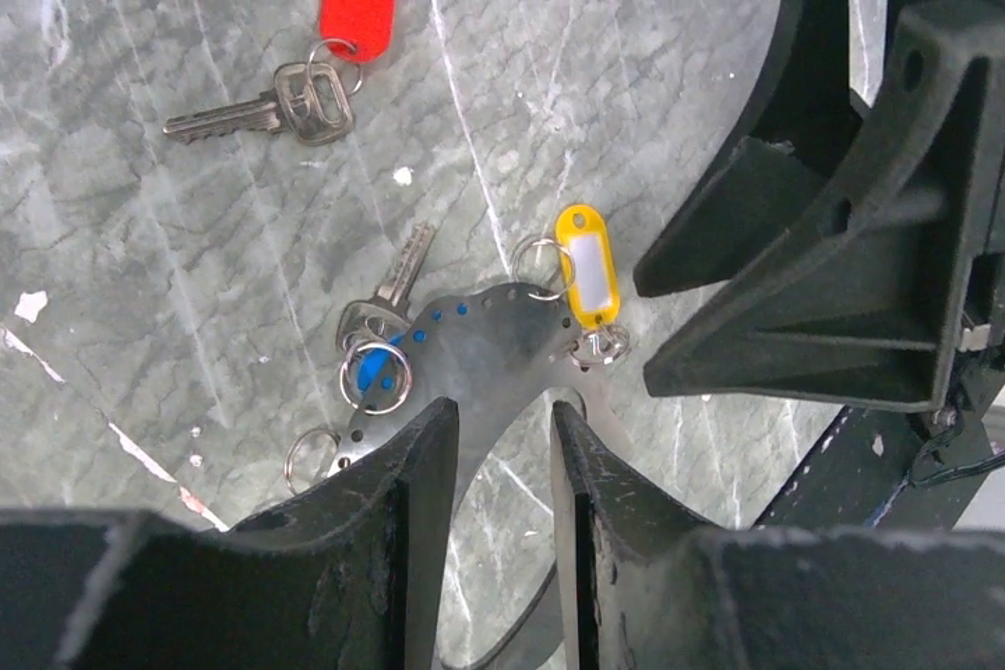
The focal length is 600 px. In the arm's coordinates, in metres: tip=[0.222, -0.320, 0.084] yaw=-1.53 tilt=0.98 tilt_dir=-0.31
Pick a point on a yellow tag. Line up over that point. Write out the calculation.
Yellow tag: at (579, 229)
Spot straight below the gripper: (417, 388)
Offset right in the picture ≈ 0.063 m
Offset up in the picture ≈ 0.061 m
Picture right, in the arm's axes = (cos(yaw), sin(yaw)) = (cos(-1.53), sin(-1.53)) = (0.041, -0.999)
Picture up, in the arm's axes = (-sin(yaw), cos(yaw)) = (0.999, 0.041)
Move = offset right · picture right + offset up · picture up = 0.063 · (0.041, -0.999) + 0.061 · (0.999, 0.041) = (0.064, -0.060) m
New position = tip + move = (0.222, -0.320) + (0.064, -0.060) = (0.286, -0.380) m
Distance to move = √(0.064² + (-0.060)²) = 0.088 m
Already lined up (within 0.02 m)? 0.088 ≥ 0.02, so no
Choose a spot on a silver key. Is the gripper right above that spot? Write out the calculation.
Silver key: at (288, 105)
Spot straight below the gripper: (417, 388)
Offset right in the picture ≈ -0.045 m
Offset up in the picture ≈ 0.089 m
Picture right, in the arm's axes = (cos(yaw), sin(yaw)) = (cos(-1.53), sin(-1.53)) = (0.041, -0.999)
Picture up, in the arm's axes = (-sin(yaw), cos(yaw)) = (0.999, 0.041)
Move = offset right · picture right + offset up · picture up = -0.045 · (0.041, -0.999) + 0.089 · (0.999, 0.041) = (0.087, 0.049) m
New position = tip + move = (0.222, -0.320) + (0.087, 0.049) = (0.309, -0.271) m
Distance to move = √(0.087² + 0.049²) = 0.100 m
Lined up (within 0.02 m)? 0.100 ≥ 0.02, so no
